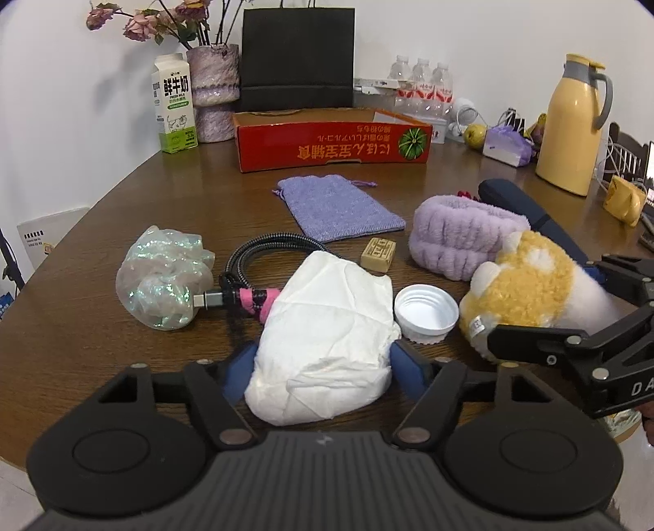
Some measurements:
In the picture, would the milk carton located at column 171, row 78 be moved right or left to get to the black paper bag located at column 298, row 52?
Answer:
right
The milk carton located at column 171, row 78 is the target. Which way does the white tissue have to move in the image to reach it, right or left?
Answer:
left
The white tissue is the target. Which way does the mottled purple vase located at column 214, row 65 have to move in the image to reach it, right or left?
Answer:
right
